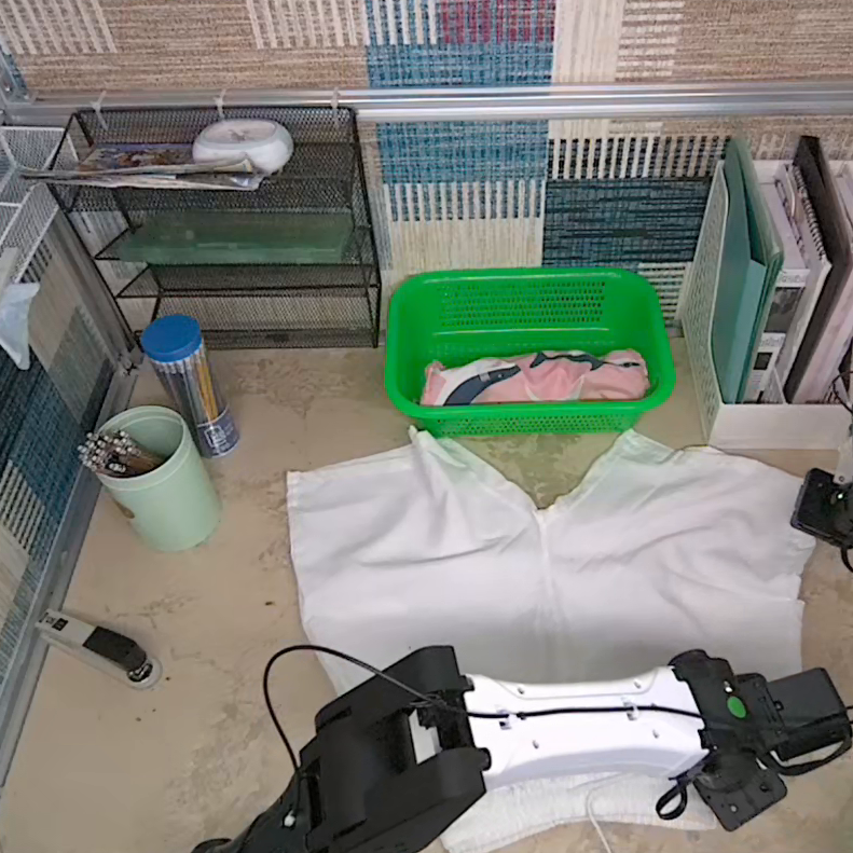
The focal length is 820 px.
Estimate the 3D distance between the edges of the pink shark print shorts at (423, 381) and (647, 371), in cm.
29.5
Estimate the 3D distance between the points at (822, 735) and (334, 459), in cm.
68.2
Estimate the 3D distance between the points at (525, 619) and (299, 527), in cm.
30.6
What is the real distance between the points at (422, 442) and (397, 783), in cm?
57.3
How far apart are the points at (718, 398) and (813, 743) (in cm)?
49.1
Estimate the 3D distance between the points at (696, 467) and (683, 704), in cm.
52.4
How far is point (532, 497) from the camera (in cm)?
104.0
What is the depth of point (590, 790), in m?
0.807
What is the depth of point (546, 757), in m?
0.498
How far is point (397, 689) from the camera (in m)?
0.460
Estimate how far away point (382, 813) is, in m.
0.478
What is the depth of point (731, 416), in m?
1.037
